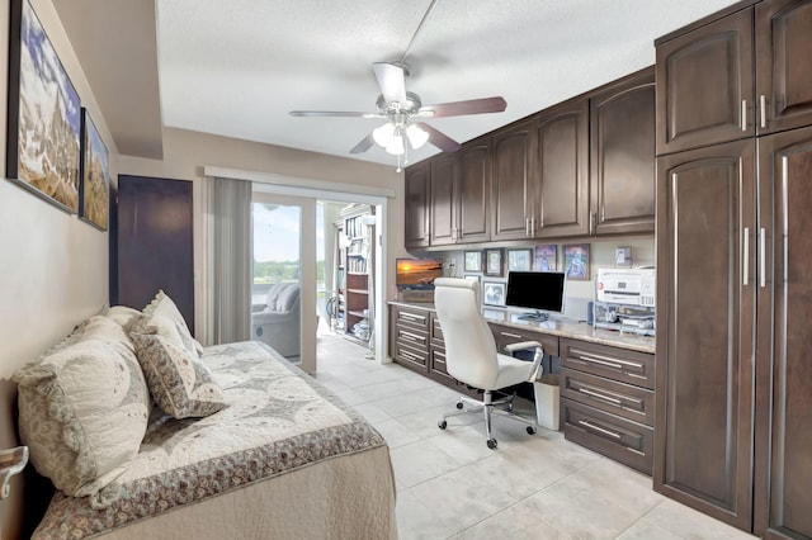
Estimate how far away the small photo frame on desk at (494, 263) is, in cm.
397.1
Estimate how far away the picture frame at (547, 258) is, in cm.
339.3
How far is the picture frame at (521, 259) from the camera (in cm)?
368.2
